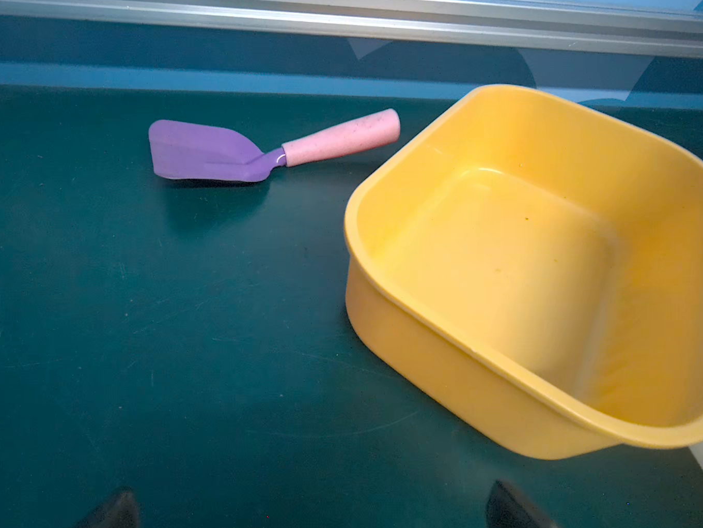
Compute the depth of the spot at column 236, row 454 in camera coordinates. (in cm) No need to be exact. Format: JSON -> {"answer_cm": 15}
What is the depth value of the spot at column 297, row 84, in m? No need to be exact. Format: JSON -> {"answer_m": 0.39}
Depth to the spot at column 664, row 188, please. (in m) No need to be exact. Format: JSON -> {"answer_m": 0.26}
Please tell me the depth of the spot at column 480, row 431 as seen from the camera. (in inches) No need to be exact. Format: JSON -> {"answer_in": 7}
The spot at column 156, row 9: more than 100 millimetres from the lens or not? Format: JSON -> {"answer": true}
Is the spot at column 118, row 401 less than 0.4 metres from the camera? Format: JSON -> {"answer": true}
